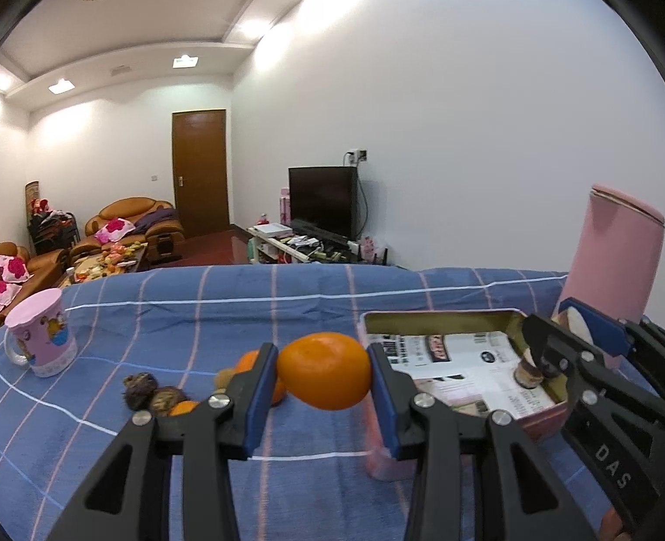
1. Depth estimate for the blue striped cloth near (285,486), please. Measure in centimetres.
Around 12.8 cm.
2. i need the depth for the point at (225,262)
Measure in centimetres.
Around 288.2 cm.
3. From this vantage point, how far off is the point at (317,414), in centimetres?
Around 19.1 cm.
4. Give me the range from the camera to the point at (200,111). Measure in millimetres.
Around 3298 mm.
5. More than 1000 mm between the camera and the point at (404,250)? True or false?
True.
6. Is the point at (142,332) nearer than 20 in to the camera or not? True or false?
True.
